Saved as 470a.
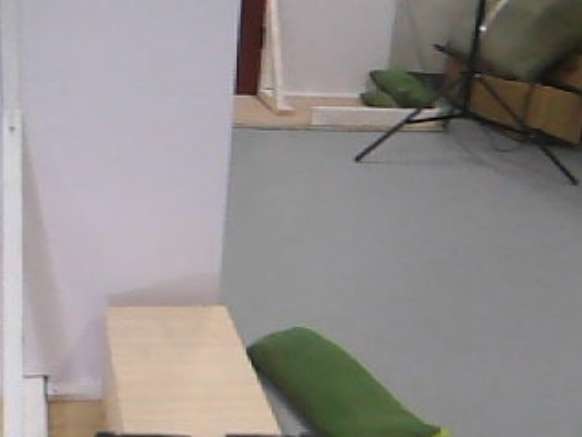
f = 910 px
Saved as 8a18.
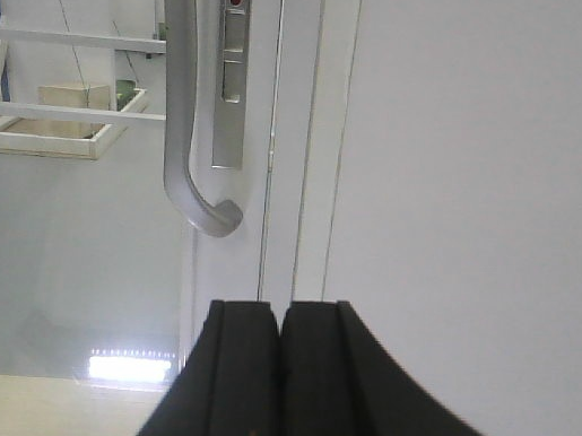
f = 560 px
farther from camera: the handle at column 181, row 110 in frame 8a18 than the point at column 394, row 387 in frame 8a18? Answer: yes
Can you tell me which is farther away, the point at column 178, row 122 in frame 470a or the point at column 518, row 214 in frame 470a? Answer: the point at column 518, row 214 in frame 470a
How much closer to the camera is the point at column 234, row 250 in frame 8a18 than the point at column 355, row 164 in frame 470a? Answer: 10.1 feet
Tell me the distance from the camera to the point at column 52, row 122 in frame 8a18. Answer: 1.7 feet
